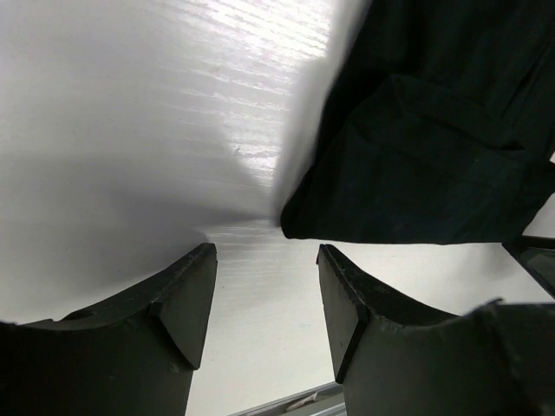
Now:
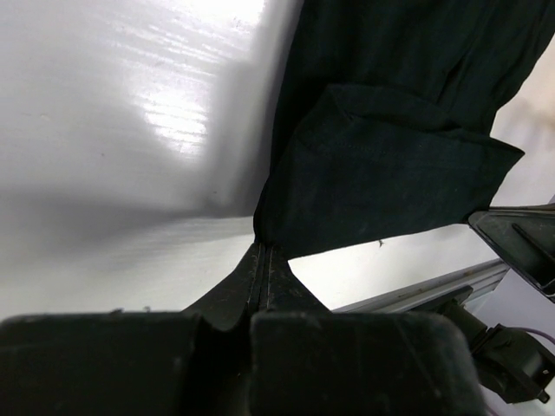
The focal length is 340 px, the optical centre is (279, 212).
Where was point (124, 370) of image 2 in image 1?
on the gripper
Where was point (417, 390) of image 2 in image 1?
on the gripper
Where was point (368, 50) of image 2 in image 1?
moved
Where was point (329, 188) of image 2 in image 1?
moved
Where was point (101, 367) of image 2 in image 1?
on the gripper
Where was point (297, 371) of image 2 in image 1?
on the gripper
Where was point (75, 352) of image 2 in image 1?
on the gripper
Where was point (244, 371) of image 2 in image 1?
on the gripper
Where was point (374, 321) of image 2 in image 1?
on the gripper
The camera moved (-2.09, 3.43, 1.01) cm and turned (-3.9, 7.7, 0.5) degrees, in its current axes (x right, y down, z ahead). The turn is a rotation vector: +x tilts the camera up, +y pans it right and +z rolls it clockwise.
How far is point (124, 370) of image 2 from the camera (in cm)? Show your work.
Match in image 1: it moves with the camera, so can't triangulate
Depth ≈ 3.1 cm
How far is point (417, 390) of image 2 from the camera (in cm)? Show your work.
Match in image 1: it moves with the camera, so can't triangulate
Depth ≈ 3.0 cm
